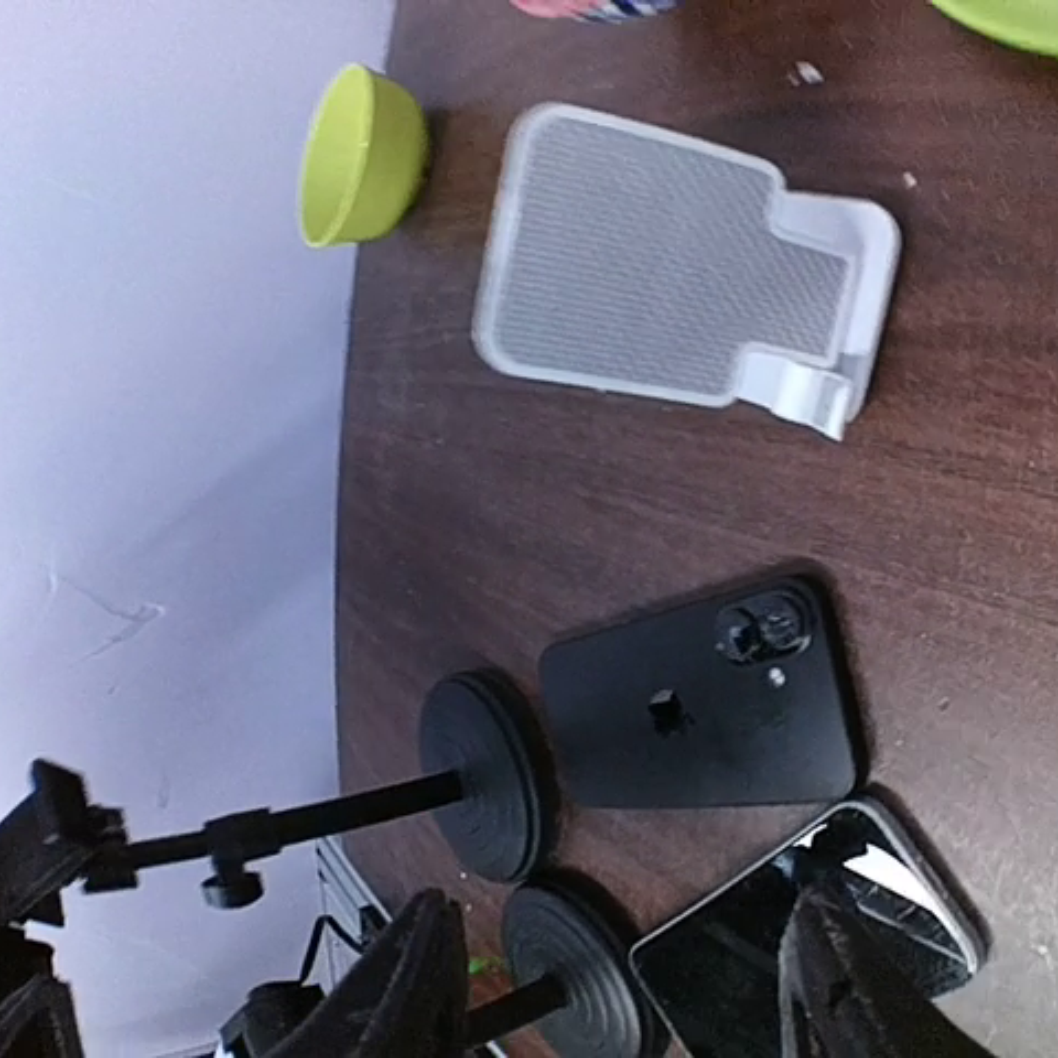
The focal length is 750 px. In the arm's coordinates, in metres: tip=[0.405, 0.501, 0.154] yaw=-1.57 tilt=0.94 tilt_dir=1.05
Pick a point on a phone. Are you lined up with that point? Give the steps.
Phone: at (708, 704)
Going straight down, the gripper lands at: (999, 721)
Gap right in the picture ≈ -0.101 m
Gap up in the picture ≈ -0.008 m (measured in the arm's xy plane; from this camera angle, the point appears above the landing spot)
Picture right, in the arm's axes = (cos(yaw), sin(yaw)) = (cos(-1.57), sin(-1.57)) = (0.001, -1.000)
Picture up, in the arm's axes = (-sin(yaw), cos(yaw)) = (1.000, 0.001)
Move = gap right × picture right + gap up × picture up = -0.101 × (0.001, -1.000) + (-0.008) × (1.000, 0.001) = (-0.008, 0.101) m
Target = tip + move = (0.405, 0.501) + (-0.008, 0.101) = (0.397, 0.602) m
Distance to move = √((-0.008)² + 0.101²) = 0.101 m
Lined up (within 0.02 m)? 0.101 ≥ 0.02, so no
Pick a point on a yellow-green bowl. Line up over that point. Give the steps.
Yellow-green bowl: at (364, 155)
Going straight down, the gripper lands at: (999, 721)
Gap right in the picture ≈ -0.275 m
Gap up in the picture ≈ 0.249 m
Picture right, in the arm's axes = (cos(yaw), sin(yaw)) = (cos(-1.57), sin(-1.57)) = (0.001, -1.000)
Picture up, in the arm's axes = (-sin(yaw), cos(yaw)) = (1.000, 0.001)
Move = gap right × picture right + gap up × picture up = -0.275 × (0.001, -1.000) + 0.249 × (1.000, 0.001) = (0.249, 0.275) m
Target = tip + move = (0.405, 0.501) + (0.249, 0.275) = (0.654, 0.776) m
Distance to move = √(0.249² + 0.275²) = 0.371 m
Already lined up (within 0.02 m)? 0.371 ≥ 0.02, so no
